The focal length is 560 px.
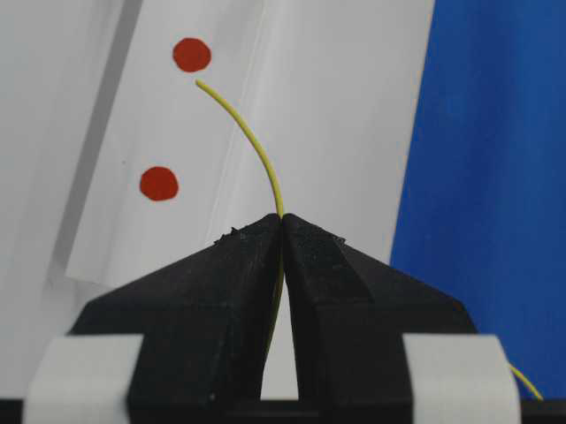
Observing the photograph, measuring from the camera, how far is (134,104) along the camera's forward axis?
247 millimetres

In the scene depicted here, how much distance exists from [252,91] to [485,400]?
0.745 feet

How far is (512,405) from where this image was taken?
2.47 inches

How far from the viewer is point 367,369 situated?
66mm

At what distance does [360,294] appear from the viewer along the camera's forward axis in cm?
8.3

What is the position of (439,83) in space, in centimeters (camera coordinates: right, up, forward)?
(8.6, 6.5, 29.1)

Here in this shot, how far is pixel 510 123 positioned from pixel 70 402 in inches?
10.99

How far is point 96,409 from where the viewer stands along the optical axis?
0.062 meters

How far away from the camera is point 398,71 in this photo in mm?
286

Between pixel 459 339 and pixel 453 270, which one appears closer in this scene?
pixel 459 339

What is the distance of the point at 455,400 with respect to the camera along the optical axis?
2.45 inches

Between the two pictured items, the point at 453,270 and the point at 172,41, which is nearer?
the point at 172,41

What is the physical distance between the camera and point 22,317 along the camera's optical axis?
24.7cm

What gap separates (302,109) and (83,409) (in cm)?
22.9

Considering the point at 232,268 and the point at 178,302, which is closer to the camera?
the point at 178,302

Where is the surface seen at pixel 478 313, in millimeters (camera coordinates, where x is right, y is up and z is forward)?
(102, -52, 280)

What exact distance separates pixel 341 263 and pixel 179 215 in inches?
5.93
